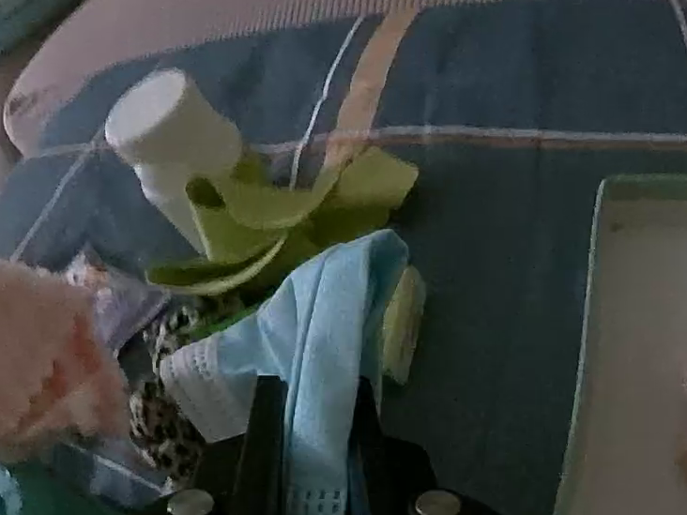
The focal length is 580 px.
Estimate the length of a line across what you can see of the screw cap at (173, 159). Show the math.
Real size ≈ 5.4 cm
Edge pixels: (142, 189), (222, 114)
Apparent size = √((222 − 142)² + (189 − 114)²) = 110 px
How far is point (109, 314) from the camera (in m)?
0.306
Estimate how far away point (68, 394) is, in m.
0.174
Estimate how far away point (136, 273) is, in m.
0.332
